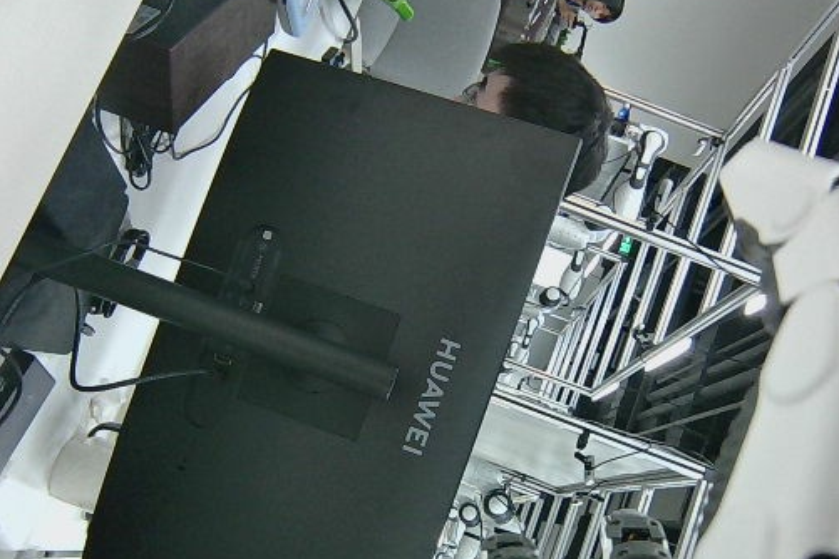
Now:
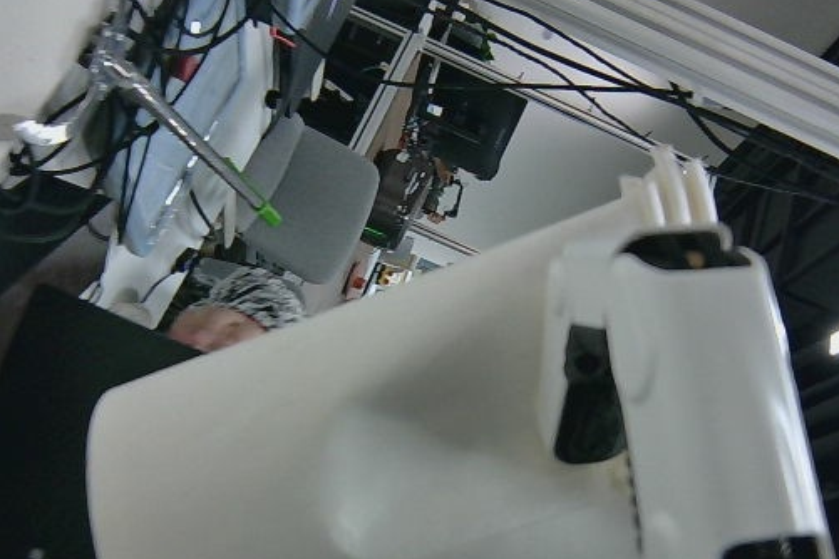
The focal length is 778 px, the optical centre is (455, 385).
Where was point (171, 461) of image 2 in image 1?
out of view
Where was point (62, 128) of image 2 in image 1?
out of view
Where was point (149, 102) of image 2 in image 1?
out of view
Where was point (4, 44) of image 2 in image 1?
out of view
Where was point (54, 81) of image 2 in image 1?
out of view
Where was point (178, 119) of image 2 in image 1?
out of view
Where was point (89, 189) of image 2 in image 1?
out of view
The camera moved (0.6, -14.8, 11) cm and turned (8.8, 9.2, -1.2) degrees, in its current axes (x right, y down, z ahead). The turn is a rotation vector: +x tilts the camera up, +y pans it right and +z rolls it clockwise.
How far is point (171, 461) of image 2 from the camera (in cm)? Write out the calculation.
Match in image 1: out of view, so can't triangulate
Depth ≈ 19.3 cm
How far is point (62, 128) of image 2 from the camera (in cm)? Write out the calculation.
Match in image 1: out of view, so can't triangulate
Depth ≈ 49.4 cm
